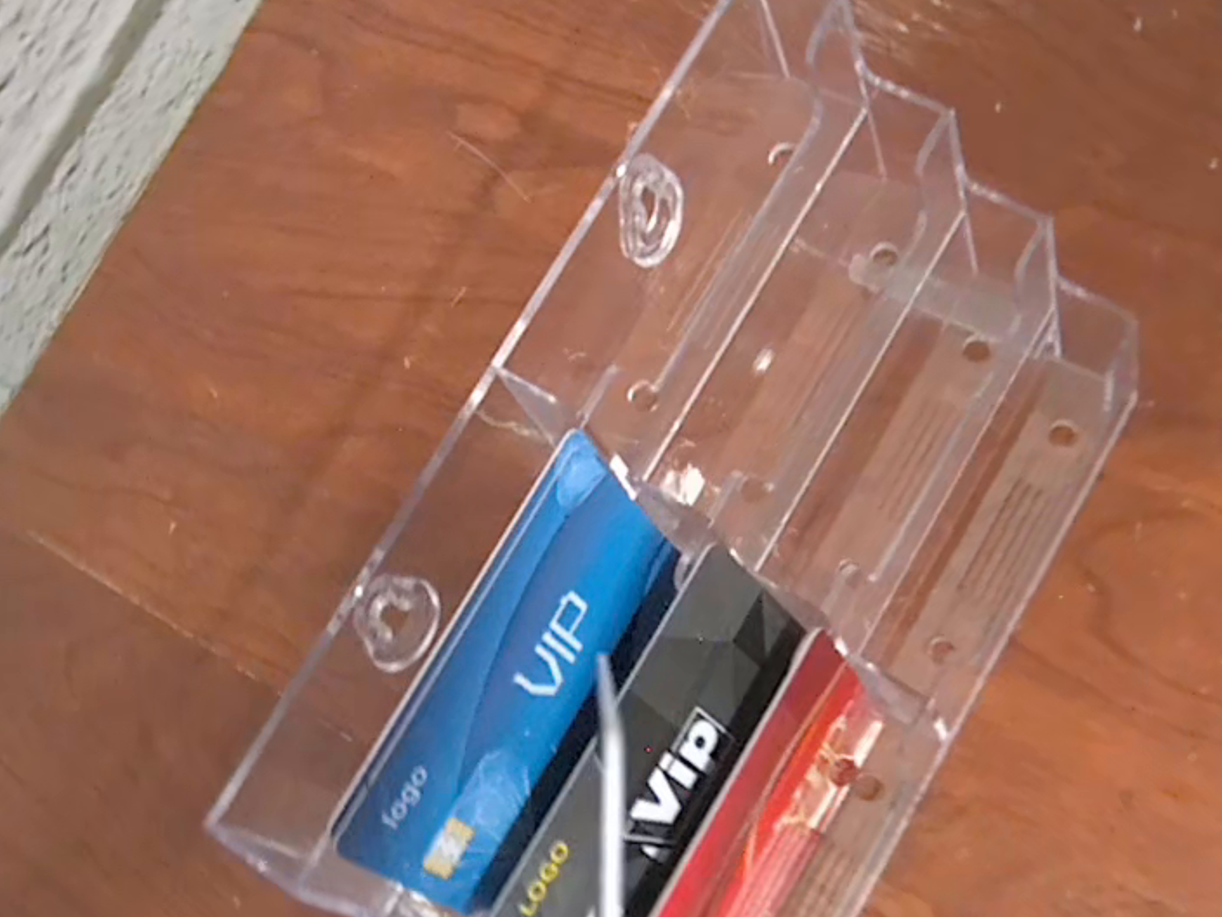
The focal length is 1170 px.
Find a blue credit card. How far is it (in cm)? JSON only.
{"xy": [476, 756], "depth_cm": 23.6}
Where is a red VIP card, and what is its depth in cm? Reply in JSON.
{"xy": [764, 827], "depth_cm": 26.7}
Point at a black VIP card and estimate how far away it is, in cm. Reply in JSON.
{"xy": [707, 676], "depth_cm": 25.2}
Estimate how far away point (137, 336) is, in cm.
39.6
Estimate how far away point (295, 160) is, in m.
0.401
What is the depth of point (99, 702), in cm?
36.0
